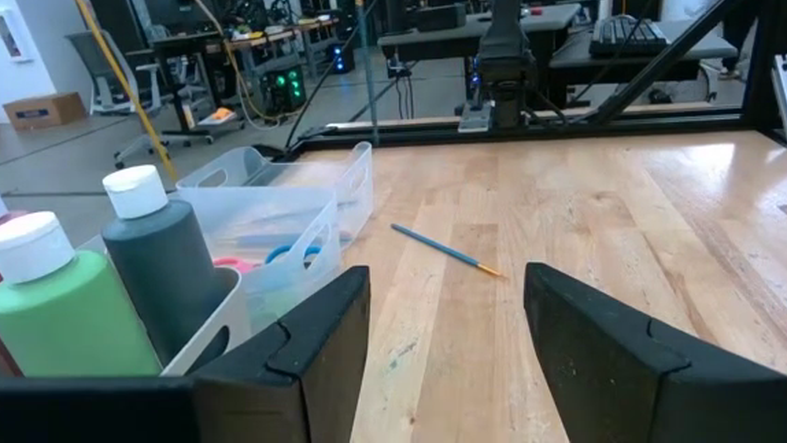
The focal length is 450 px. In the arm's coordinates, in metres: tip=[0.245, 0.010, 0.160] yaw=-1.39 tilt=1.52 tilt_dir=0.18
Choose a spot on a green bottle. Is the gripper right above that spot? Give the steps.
Green bottle: at (59, 310)
Going straight down, the gripper lands: below the picture
Error right in the picture ≈ -0.165 m
Error up in the picture ≈ 0.065 m
Picture right, in the arm's axes = (cos(yaw), sin(yaw)) = (cos(-1.39), sin(-1.39)) = (0.180, -0.984)
Picture up, in the arm's axes = (-sin(yaw), cos(yaw)) = (0.984, 0.180)
Move = error right · picture right + error up · picture up = -0.165 · (0.180, -0.984) + 0.065 · (0.984, 0.180) = (0.034, 0.174) m
Target = tip + move = (0.245, 0.010) + (0.034, 0.174) = (0.279, 0.184) m
Distance to move = √(0.034² + 0.174²) = 0.177 m
Lined up (within 0.02 m)? 0.177 ≥ 0.02, so no
